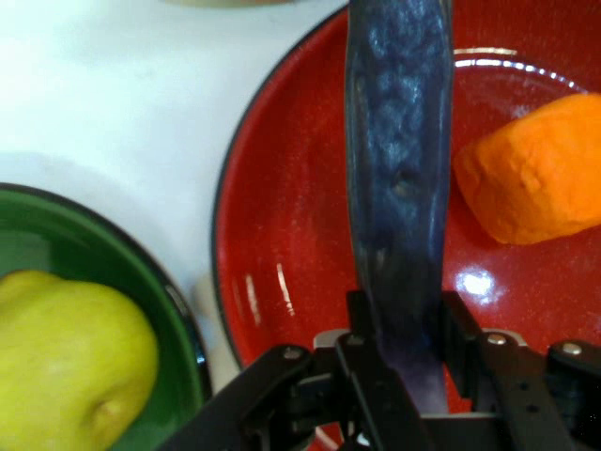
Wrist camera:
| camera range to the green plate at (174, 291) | 259 mm. |
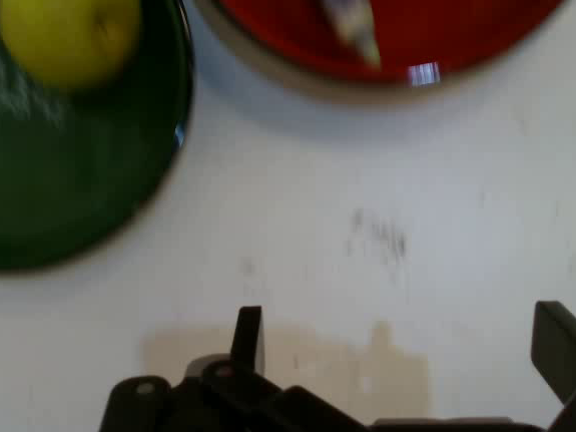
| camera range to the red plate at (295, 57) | 330 mm. |
